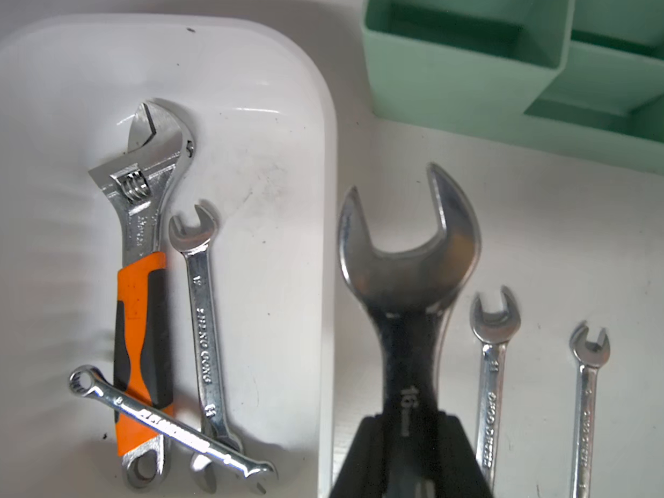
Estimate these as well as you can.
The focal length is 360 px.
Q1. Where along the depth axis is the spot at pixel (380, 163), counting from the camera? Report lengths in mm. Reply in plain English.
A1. In this image, the depth of the spot at pixel (380, 163) is roughly 221 millimetres.

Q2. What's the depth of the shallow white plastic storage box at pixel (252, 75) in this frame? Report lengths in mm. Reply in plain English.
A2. Seen from the camera, the shallow white plastic storage box at pixel (252, 75) lies at a depth of 212 millimetres.

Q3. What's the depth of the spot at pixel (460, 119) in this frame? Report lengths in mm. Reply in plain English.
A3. The range from the camera to the spot at pixel (460, 119) is 194 millimetres.

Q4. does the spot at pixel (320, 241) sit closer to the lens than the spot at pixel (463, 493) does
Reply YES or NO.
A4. NO.

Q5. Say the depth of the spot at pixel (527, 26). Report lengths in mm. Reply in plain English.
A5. The spot at pixel (527, 26) has a depth from the camera of 181 millimetres.

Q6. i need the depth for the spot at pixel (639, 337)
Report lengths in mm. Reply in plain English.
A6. From the viewpoint of this photo, the spot at pixel (639, 337) is 195 millimetres away.

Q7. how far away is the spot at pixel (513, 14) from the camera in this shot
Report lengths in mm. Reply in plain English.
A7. Seen from the camera, the spot at pixel (513, 14) lies at a depth of 186 millimetres.

